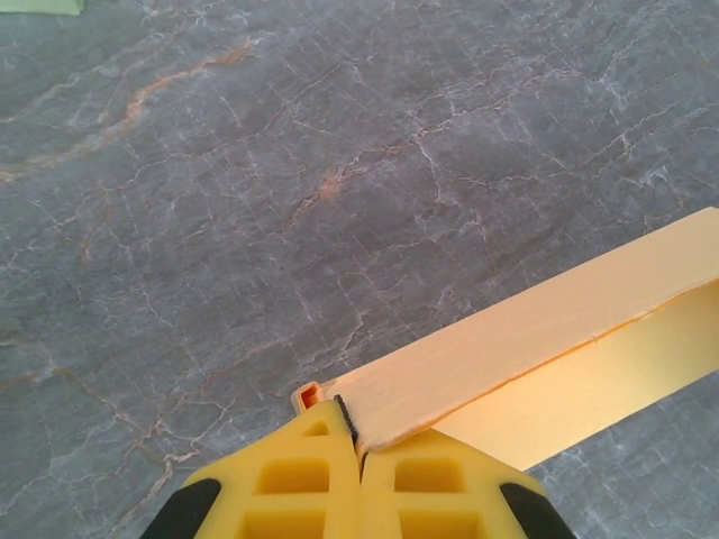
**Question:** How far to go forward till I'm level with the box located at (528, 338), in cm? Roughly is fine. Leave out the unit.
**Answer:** 1

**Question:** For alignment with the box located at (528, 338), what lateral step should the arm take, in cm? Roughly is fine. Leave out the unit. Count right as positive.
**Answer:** +4

